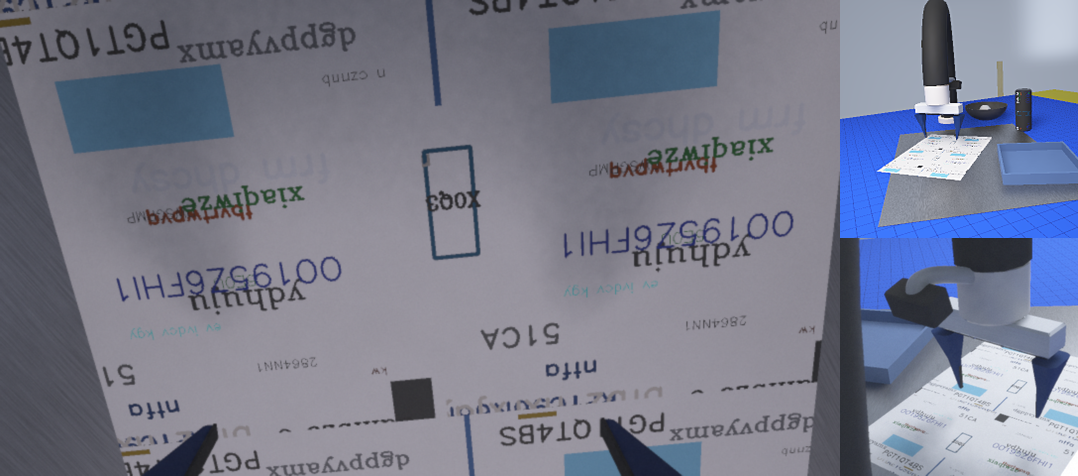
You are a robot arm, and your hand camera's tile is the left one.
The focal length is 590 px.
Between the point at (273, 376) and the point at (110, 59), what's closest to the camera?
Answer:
The point at (110, 59)
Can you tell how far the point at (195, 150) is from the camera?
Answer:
154 millimeters
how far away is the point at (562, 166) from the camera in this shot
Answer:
156 millimeters
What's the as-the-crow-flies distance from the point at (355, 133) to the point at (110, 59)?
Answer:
63 millimeters
